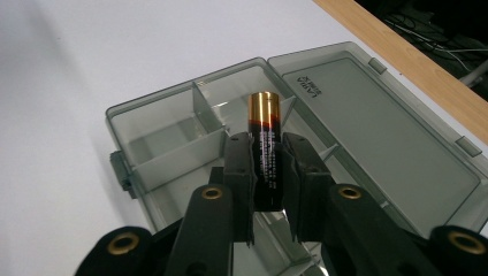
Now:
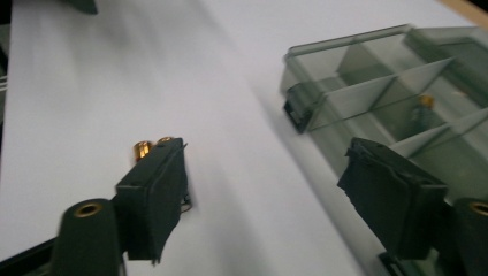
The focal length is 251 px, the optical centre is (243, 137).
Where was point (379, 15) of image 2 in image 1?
[260, 29]
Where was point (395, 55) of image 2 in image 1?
[261, 83]
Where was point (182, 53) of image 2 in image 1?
[13, 105]
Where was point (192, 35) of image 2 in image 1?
[31, 78]
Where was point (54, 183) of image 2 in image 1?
out of view
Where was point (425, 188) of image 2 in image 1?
on the gripper
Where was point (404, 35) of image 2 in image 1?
[260, 65]
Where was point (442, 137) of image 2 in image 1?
hidden
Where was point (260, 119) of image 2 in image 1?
[97, 182]
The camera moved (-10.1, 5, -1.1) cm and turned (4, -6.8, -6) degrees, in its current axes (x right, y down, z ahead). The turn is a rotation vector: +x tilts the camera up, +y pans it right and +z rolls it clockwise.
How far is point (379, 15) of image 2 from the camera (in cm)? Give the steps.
Same point in image 1: (260, 29)
Lens distortion: small
With the camera's turn undone = (260, 29) rotated by (-4, 6.8, 6) degrees = (300, 51)
Shift in x = 300 - 379 = -79 px
Pixels from centre = 300 - 243 = 57 px
Depth = (focal length · move right - pixels from centre · move ahead) / shift = (251 · (-10.1) - 57 · (-1.1)) / (-79) = (-2535.1 - (-62.7)) / (-79) = -2472.4 / (-79) = 31.3 cm
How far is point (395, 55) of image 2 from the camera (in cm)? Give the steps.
Same point in image 1: (261, 83)
Lens distortion: small
With the camera's turn undone = (261, 83) rotated by (-4, 6.8, 6) degrees = (296, 104)
Shift in x = 296 - 395 = -99 px
Pixels from centre = 296 - 243 = 53 px
Depth = (focal length · move right - pixels from centre · move ahead) / shift = (251 · (-10.1) - 53 · (-1.1)) / (-99) = (-2535.1 - (-58.3)) / (-99) = -2476.8 / (-99) = 25.0 cm
